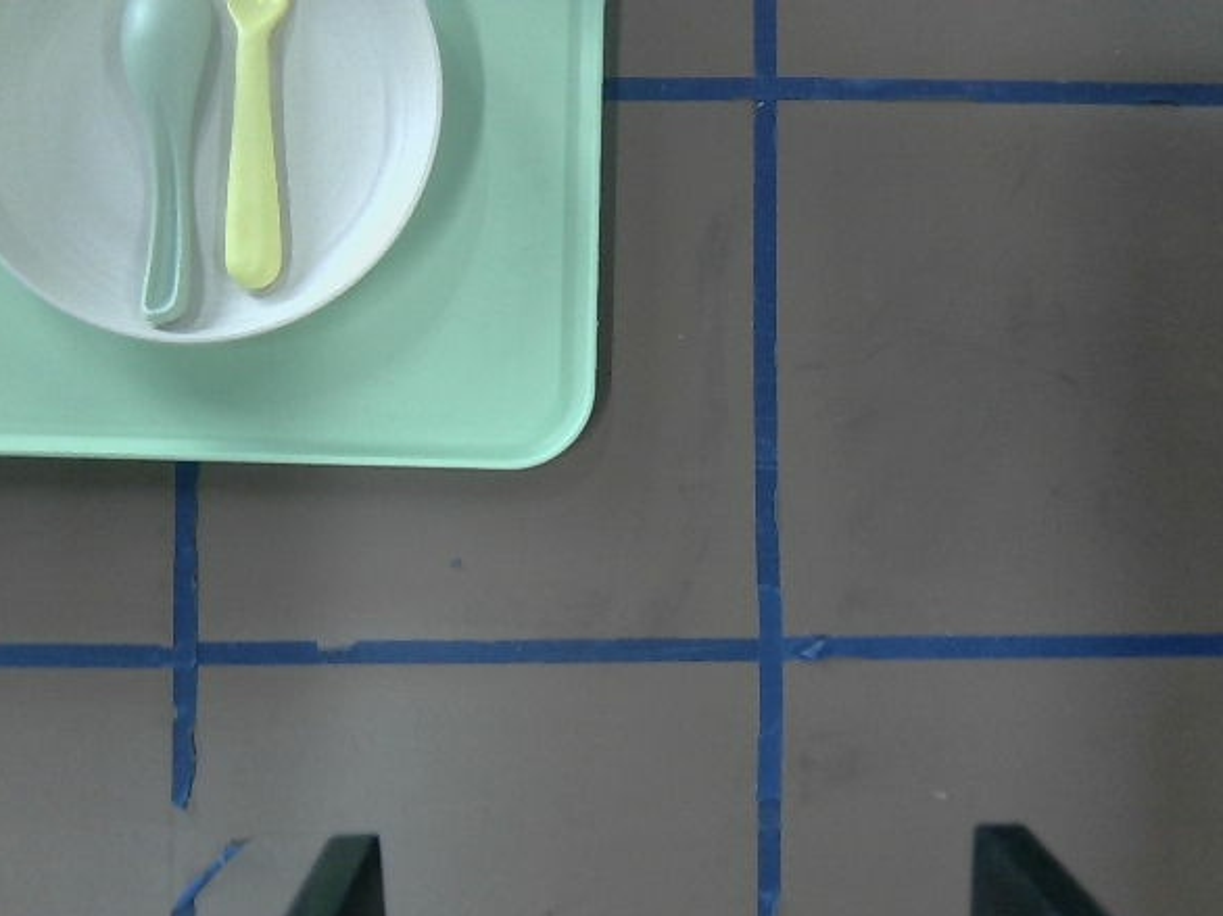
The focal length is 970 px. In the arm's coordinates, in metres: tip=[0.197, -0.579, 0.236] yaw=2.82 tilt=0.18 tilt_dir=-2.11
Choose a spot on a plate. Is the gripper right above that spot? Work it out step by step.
Plate: at (40, 140)
Going straight down, the gripper lands at: (610, 686)
Error right in the picture: about -0.230 m
Error up in the picture: about 0.230 m
Picture right, in the arm's axes = (cos(yaw), sin(yaw)) = (cos(2.82), sin(2.82)) = (-0.949, 0.316)
Picture up, in the arm's axes = (-sin(yaw), cos(yaw)) = (-0.316, -0.949)
Move = error right * picture right + error up * picture up = -0.230 * (-0.949, 0.316) + 0.230 * (-0.316, -0.949) = (0.146, -0.291) m
Target = tip + move = (0.197, -0.579) + (0.146, -0.291) = (0.343, -0.870) m
Length of the move = sqrt(0.146^2 + (-0.291)^2) = 0.326 m
Lined up (within 0.02 m)? 0.326 >= 0.02, so no
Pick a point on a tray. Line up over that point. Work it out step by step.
Tray: at (453, 359)
Going straight down, the gripper lands at: (610, 686)
Error right in the picture: about -0.063 m
Error up in the picture: about 0.139 m
Picture right, in the arm's axes = (cos(yaw), sin(yaw)) = (cos(2.82), sin(2.82)) = (-0.949, 0.316)
Picture up, in the arm's axes = (-sin(yaw), cos(yaw)) = (-0.316, -0.949)
Move = error right * picture right + error up * picture up = -0.063 * (-0.949, 0.316) + 0.139 * (-0.316, -0.949) = (0.016, -0.152) m
Target = tip + move = (0.197, -0.579) + (0.016, -0.152) = (0.213, -0.731) m
Length of the move = sqrt(0.016^2 + (-0.152)^2) = 0.153 m
Lined up to begin with (within 0.02 m)? 0.153 >= 0.02, so no
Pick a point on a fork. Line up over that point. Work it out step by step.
Fork: at (253, 228)
Going straight down, the gripper lands at: (610, 686)
Error right in the picture: about -0.143 m
Error up in the picture: about 0.192 m
Picture right, in the arm's axes = (cos(yaw), sin(yaw)) = (cos(2.82), sin(2.82)) = (-0.949, 0.316)
Picture up, in the arm's axes = (-sin(yaw), cos(yaw)) = (-0.316, -0.949)
Move = error right * picture right + error up * picture up = -0.143 * (-0.949, 0.316) + 0.192 * (-0.316, -0.949) = (0.075, -0.227) m
Target = tip + move = (0.197, -0.579) + (0.075, -0.227) = (0.272, -0.806) m
Length of the move = sqrt(0.075^2 + (-0.227)^2) = 0.239 m
Lined up to begin with (within 0.02 m)? 0.239 >= 0.02, so no
